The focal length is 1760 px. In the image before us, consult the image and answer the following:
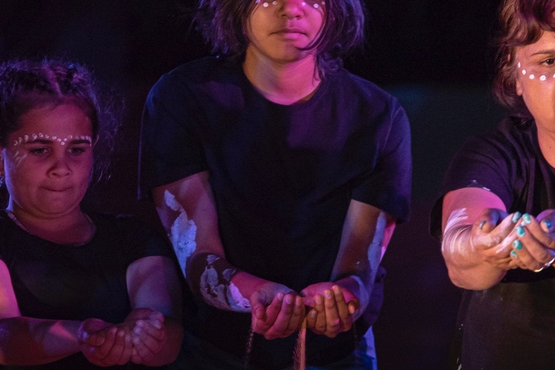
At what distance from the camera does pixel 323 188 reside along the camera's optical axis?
433 centimetres

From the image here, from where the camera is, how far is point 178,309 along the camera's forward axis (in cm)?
429

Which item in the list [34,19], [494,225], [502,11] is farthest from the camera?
[34,19]

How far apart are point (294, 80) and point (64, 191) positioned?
63 centimetres

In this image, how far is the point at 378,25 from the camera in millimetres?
5245

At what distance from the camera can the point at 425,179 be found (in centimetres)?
529

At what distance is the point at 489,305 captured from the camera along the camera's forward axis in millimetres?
3620

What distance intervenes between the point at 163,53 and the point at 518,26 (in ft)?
5.32

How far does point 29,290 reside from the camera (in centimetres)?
422

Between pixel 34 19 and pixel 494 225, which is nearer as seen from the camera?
pixel 494 225

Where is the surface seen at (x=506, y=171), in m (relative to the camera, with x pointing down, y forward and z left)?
(-0.03, 3.64, -0.47)

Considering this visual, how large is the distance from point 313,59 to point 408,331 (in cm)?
127

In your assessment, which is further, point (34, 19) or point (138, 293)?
point (34, 19)

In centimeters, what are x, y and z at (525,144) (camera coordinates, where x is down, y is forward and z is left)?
(-9, 373, -53)

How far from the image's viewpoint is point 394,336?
5.42 m

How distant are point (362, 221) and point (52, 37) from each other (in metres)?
1.28

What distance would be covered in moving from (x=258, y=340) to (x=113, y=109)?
94 centimetres

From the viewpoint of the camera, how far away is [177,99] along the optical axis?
4.39 metres

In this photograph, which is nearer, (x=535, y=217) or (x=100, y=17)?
(x=535, y=217)

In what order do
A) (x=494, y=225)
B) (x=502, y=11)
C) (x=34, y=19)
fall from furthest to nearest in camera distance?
1. (x=34, y=19)
2. (x=502, y=11)
3. (x=494, y=225)

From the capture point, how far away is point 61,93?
451 cm

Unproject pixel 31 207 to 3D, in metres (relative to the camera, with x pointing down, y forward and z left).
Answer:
(0.06, 4.38, 0.61)

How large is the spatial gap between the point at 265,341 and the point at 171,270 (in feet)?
1.00
